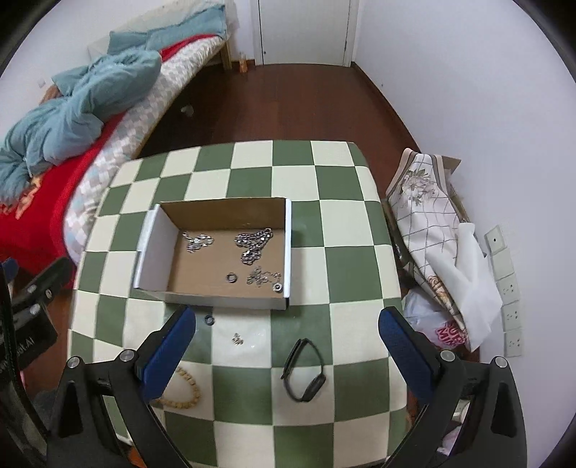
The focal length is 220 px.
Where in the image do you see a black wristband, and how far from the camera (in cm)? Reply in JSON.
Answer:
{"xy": [304, 371], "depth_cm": 24.0}

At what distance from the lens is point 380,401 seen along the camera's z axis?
21.5 centimetres

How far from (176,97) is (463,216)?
127.0 centimetres

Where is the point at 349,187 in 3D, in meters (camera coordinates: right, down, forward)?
(0.107, -0.097, 0.358)

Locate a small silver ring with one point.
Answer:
[277,287]

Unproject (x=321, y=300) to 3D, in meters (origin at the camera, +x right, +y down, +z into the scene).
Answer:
(0.046, 0.072, 0.279)

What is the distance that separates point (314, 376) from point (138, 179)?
486 mm

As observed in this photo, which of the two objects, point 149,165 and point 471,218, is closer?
point 149,165

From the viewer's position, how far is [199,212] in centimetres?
28.3

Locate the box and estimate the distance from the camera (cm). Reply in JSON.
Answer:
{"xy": [151, 248], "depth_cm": 24.8}

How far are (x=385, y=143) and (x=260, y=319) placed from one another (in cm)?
120.9

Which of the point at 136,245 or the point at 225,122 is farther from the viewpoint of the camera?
the point at 225,122

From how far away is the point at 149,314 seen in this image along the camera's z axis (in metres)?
0.267

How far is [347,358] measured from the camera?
24.5cm

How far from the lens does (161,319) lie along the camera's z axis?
264mm

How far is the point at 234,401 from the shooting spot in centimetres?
22.1

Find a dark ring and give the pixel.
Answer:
[209, 319]

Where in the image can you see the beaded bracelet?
(187, 391)

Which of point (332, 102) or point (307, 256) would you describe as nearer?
point (307, 256)

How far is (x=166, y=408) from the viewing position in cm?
20.8

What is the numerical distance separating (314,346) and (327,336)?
20mm

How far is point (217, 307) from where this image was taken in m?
0.274
